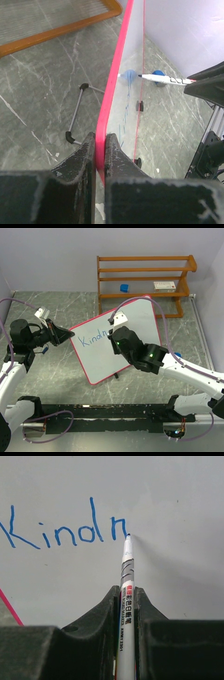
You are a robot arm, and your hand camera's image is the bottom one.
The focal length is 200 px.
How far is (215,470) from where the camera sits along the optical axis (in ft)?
0.514

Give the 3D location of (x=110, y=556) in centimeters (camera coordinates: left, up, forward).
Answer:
(0.1, 1.2, 21.9)

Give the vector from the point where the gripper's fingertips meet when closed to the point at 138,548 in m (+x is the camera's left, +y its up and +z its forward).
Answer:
(-0.015, 0.039, 0.061)

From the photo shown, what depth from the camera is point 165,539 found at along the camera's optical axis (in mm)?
201

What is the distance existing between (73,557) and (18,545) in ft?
0.176

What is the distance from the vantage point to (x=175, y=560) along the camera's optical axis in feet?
0.713

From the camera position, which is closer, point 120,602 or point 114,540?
point 120,602

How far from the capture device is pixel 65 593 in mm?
256

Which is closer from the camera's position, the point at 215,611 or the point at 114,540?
the point at 114,540

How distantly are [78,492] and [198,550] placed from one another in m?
0.133

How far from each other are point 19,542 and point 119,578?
11.0cm

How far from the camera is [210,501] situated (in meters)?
0.173

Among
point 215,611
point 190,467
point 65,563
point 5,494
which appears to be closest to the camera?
point 190,467

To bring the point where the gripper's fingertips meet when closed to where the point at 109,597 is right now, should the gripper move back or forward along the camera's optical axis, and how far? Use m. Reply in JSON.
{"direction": "back", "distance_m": 0.024}

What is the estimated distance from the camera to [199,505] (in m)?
0.177

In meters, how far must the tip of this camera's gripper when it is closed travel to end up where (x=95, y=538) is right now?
0.079

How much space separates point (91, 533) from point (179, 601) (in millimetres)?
147

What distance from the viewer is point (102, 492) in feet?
0.575

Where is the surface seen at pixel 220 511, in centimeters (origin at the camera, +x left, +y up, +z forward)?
(-10.2, 5.3, 17.8)

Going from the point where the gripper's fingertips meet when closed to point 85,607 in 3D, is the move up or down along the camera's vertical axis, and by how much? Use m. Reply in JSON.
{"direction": "down", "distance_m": 0.033}

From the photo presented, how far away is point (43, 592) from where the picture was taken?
0.842 ft

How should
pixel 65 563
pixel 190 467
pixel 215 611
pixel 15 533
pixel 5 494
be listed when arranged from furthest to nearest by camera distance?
pixel 215 611 → pixel 65 563 → pixel 15 533 → pixel 5 494 → pixel 190 467

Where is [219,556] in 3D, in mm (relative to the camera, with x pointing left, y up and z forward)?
(-119, 13, 211)

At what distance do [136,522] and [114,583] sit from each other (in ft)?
0.270

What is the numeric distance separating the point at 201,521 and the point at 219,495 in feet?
0.091

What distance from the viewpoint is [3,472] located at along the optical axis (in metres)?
0.170

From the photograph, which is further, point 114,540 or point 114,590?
point 114,540
